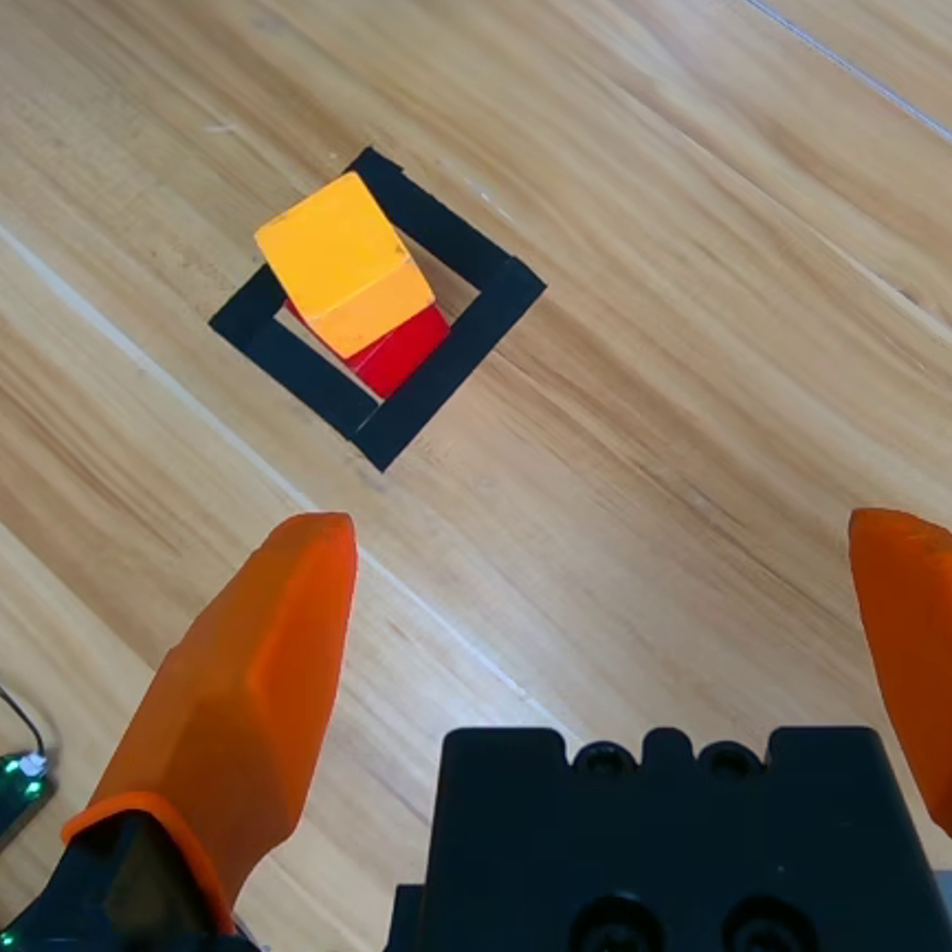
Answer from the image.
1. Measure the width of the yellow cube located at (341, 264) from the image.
1.6in
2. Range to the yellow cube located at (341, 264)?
10.8in
